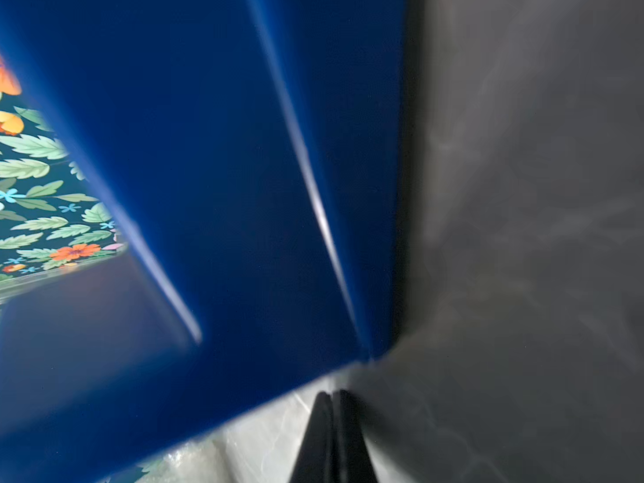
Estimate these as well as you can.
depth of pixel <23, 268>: 632 mm.
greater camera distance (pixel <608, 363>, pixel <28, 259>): Pixel <28, 259>.
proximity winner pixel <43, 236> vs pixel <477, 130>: Pixel <477, 130>.
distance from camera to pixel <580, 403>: 48 mm.
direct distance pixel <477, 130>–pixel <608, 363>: 39 mm.
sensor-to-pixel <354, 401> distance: 94 mm.
